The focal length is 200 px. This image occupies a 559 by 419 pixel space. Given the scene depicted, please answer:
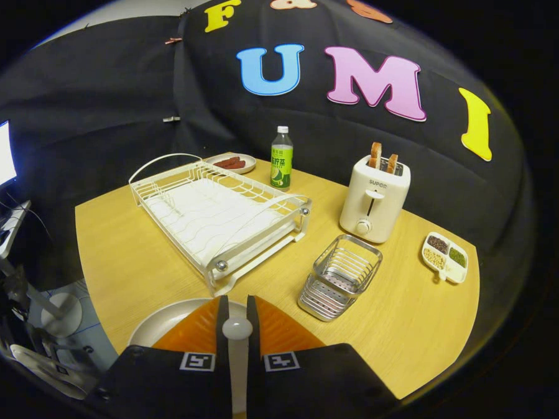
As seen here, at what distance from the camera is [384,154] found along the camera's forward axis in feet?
1.996

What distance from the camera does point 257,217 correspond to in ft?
1.501

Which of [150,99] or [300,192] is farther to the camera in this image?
[150,99]

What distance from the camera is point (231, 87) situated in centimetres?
76.4

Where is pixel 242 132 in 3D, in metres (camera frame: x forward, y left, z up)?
(0.870, 0.154, 0.409)

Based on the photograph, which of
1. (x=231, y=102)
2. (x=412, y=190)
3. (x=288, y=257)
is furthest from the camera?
(x=231, y=102)

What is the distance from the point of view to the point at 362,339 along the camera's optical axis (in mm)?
214

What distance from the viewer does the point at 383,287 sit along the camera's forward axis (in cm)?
30.4

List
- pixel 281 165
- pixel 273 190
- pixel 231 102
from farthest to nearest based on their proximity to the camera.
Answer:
1. pixel 231 102
2. pixel 281 165
3. pixel 273 190

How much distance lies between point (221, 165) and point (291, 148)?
1.062 ft

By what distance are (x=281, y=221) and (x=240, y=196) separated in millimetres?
219

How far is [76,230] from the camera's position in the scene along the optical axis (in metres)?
0.364

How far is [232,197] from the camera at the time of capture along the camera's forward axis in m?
0.521

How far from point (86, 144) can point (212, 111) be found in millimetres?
679

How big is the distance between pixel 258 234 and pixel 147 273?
8.55 inches

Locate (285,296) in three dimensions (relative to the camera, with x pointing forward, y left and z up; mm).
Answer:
(285, -14, -150)

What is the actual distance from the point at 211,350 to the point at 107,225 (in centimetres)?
54.4

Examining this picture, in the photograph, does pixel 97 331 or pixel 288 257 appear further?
pixel 97 331

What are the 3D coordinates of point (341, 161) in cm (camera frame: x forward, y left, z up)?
(70.8, -23.0, 19.9)

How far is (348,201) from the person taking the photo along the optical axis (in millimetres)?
416

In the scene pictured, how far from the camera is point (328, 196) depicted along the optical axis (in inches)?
23.60

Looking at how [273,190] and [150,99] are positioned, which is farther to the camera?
[150,99]

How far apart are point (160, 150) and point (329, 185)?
92.1 centimetres
